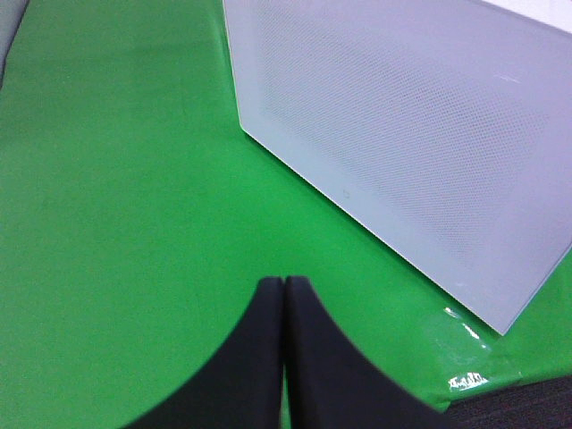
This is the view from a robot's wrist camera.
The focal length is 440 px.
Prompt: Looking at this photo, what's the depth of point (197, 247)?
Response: 438 mm

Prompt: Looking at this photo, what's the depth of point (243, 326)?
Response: 90 mm

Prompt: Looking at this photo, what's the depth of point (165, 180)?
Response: 501 mm

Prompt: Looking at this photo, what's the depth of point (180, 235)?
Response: 449 mm

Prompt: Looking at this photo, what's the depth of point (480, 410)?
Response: 331 mm

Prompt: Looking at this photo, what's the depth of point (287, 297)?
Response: 103 mm

